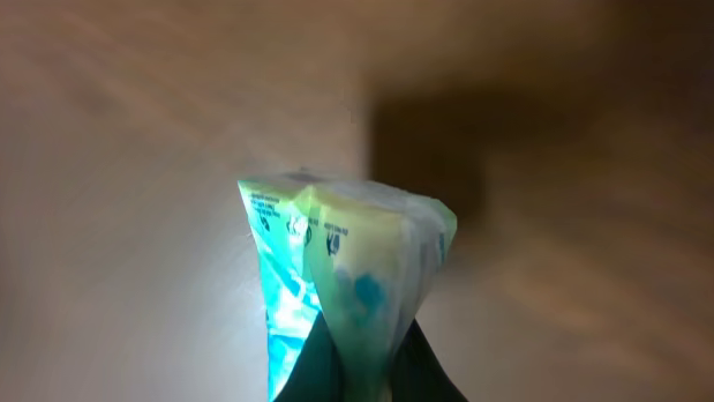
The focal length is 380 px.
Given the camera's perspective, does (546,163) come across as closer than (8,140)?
Yes

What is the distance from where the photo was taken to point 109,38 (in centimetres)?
15.9

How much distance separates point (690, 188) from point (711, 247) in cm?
2.3

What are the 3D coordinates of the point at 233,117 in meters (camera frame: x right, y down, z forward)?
(-0.052, -0.035, 0.157)

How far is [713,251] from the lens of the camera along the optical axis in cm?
13.7

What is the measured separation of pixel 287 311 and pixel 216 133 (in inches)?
3.61

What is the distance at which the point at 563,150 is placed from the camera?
13.9 cm

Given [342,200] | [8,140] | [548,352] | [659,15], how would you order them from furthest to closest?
1. [8,140]
2. [548,352]
3. [659,15]
4. [342,200]

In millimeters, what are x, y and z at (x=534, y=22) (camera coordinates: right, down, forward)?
(63, -64, 133)

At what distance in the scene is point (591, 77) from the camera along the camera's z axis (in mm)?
133

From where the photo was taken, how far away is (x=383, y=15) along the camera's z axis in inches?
5.55

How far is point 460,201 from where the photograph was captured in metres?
0.15

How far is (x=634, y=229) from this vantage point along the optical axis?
0.457 feet

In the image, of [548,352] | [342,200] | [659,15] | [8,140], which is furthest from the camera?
[8,140]

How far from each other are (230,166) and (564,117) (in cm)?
13.4

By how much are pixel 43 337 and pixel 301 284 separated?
7.40 inches

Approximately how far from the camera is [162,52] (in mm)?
157

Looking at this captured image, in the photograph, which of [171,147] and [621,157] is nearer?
[621,157]

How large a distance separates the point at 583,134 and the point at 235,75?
0.14 metres

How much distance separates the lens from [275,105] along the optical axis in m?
0.15

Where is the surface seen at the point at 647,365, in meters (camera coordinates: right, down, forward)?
(0.115, 0.065, 0.147)

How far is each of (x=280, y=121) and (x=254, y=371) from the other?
0.385 ft

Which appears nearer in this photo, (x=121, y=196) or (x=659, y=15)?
(x=659, y=15)
